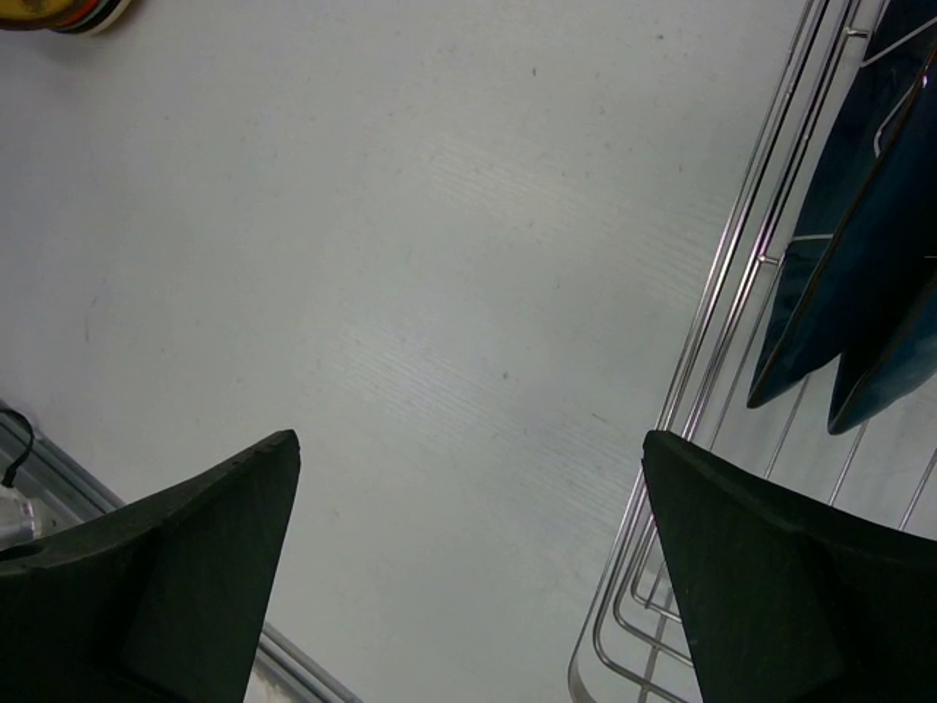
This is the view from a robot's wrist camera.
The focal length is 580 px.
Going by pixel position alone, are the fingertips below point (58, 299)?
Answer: yes
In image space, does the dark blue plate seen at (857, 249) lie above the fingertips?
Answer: yes
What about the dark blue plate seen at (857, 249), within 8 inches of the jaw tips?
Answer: yes
